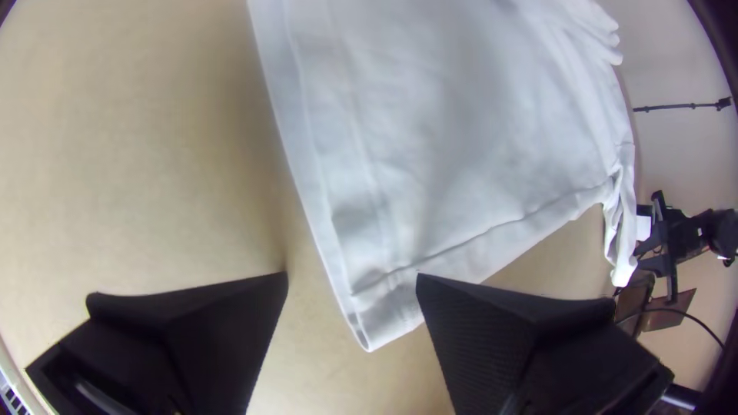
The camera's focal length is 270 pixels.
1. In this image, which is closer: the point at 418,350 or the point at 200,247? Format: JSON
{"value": "point at 200,247"}
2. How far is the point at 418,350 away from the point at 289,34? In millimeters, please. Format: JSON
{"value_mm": 188}
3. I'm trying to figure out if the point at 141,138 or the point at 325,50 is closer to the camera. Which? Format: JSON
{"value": "point at 141,138"}
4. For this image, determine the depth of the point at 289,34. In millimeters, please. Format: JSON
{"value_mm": 106}
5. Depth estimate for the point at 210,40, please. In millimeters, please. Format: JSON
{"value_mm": 96}
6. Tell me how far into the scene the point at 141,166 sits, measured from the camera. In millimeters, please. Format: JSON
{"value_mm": 92}
